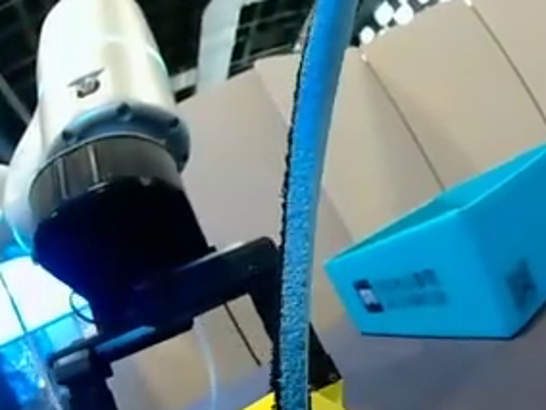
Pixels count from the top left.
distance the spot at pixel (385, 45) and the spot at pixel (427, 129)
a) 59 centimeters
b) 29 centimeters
a
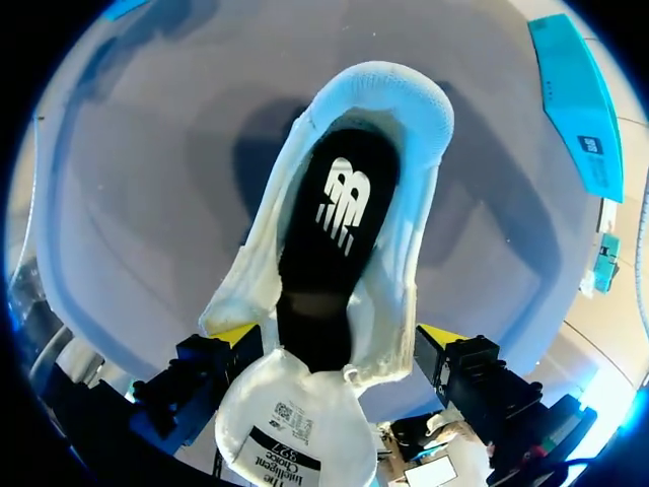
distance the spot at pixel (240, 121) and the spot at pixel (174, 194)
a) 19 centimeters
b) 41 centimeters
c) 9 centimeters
c
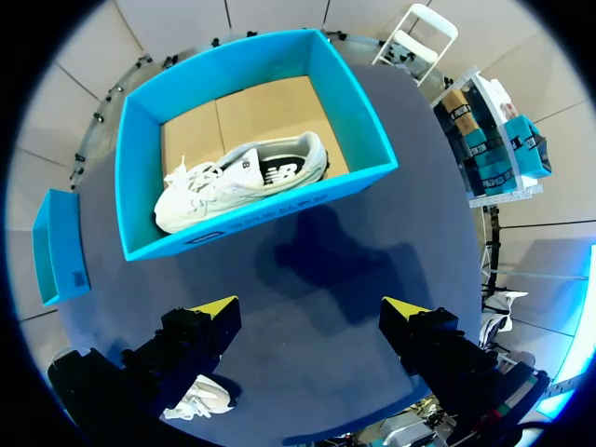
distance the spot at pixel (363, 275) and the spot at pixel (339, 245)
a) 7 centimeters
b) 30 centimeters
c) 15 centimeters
a
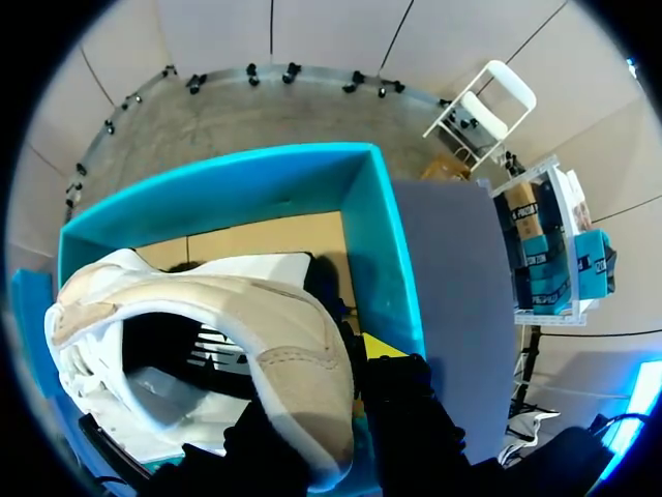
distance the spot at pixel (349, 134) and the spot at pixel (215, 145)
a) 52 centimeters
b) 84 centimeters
b
